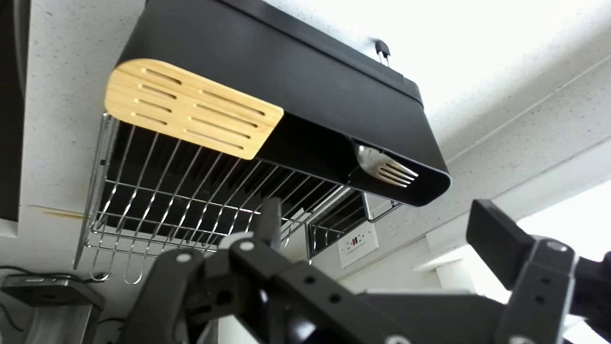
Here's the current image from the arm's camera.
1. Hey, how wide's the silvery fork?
2.4 cm
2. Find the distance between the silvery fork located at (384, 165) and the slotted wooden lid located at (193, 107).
16.7 cm
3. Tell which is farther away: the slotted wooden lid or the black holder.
the black holder
